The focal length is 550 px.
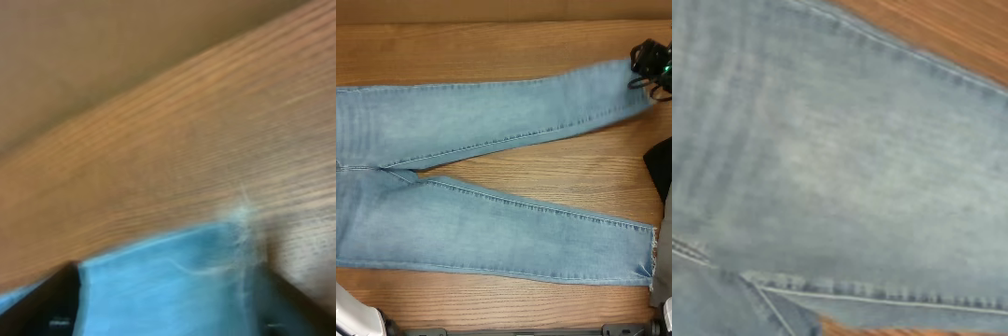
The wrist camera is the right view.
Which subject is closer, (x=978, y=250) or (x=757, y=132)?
(x=757, y=132)

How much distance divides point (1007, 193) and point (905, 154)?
0.316 feet

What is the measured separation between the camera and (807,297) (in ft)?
1.420

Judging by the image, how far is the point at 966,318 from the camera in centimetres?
48.5

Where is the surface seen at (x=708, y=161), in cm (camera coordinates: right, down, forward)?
(-9.8, -0.5, 40.5)

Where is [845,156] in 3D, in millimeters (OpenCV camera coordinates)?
(2, -9, 447)

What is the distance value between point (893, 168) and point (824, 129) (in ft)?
0.215

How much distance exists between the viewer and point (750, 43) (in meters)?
0.420

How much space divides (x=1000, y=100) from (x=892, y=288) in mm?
179

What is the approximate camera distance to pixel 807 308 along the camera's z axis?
433 millimetres

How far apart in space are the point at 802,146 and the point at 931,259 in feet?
0.465

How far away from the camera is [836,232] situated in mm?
443

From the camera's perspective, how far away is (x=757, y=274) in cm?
41.8

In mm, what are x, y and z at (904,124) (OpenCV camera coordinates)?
(48, -35, 467)

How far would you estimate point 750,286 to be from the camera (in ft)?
1.362

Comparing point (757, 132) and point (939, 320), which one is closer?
point (757, 132)

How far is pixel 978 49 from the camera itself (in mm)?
494

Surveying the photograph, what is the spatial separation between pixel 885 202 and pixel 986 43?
0.514 feet

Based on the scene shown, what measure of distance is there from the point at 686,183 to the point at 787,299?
0.120 meters

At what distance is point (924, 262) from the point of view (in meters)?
0.472
